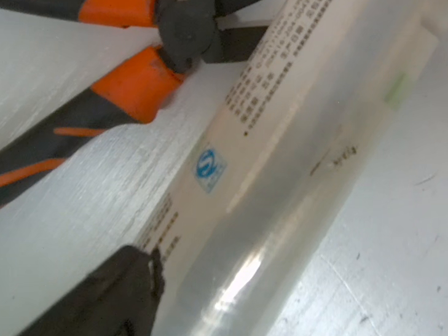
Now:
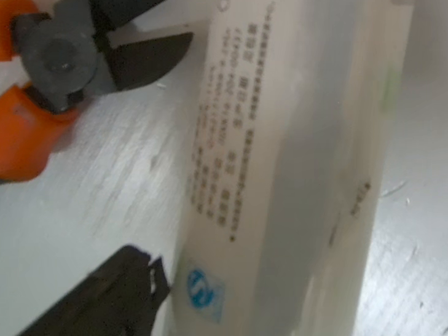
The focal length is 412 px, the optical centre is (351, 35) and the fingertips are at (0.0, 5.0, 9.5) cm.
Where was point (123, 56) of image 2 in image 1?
[230, 36]
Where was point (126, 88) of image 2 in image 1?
[224, 61]
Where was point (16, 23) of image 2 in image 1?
[159, 0]
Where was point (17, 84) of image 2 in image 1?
[153, 45]
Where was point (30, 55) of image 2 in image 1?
[165, 25]
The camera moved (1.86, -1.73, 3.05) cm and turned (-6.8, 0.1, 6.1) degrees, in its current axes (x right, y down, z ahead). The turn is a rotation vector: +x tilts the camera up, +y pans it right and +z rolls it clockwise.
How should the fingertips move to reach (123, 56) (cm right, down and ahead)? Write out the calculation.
Match in image 1: (230, 36)
Lens distortion: small
Without the rotation = (230, 36) rotated by (6.8, -0.1, -6.1) degrees = (227, 0)
Shift in x = 227 - 123 = 104 px
Pixels from centre = 227 - 351 = -124 px
Depth = (focal length × move right - pixels from centre × move ahead) / shift = (412 × 1.86 - (-124) × 3.05) / 104 = (766.32 - (-378.2)) / 104 = 1144.52 / 104 = 11.0 cm
Right of the camera = (x - centre x) × depth / focal length = (123 - 351) × 11.0 / 412 = -6.1 cm
Down from the camera = (y - centre y) × depth / focal length = (56 - 35) × 11.0 / 412 = 0.6 cm
From the fingertips = (right, down, depth) - fingertips = (-6.1, 0.6, 11.0) - (0.0, 5.0, 9.5) = (-6.1, -4.4, 1.5) cm
Between the fingers? no
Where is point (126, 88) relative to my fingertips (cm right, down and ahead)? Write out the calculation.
Match in image 1: (224, 61)
Lens distortion: small
Without the rotation = (224, 61) rotated by (6.8, -0.1, -6.1) degrees = (224, 26)
Shift in x = 224 - 126 = 98 px
Pixels from centre = 224 - 351 = -127 px
Depth = (focal length × move right - pixels from centre × move ahead) / shift = (412 × 1.86 - (-127) × 3.05) / 98 = (766.32 - (-387.35)) / 98 = 1153.67 / 98 = 11.8 cm
Right of the camera = (x - centre x) × depth / focal length = (126 - 351) × 11.8 / 412 = -6.4 cm
Down from the camera = (y - centre y) × depth / focal length = (88 - 35) × 11.8 / 412 = 1.5 cm
From the fingertips = (right, down, depth) - fingertips = (-6.4, 1.5, 11.8) - (0.0, 5.0, 9.5) = (-6.4, -3.5, 2.3) cm
Between the fingers? no
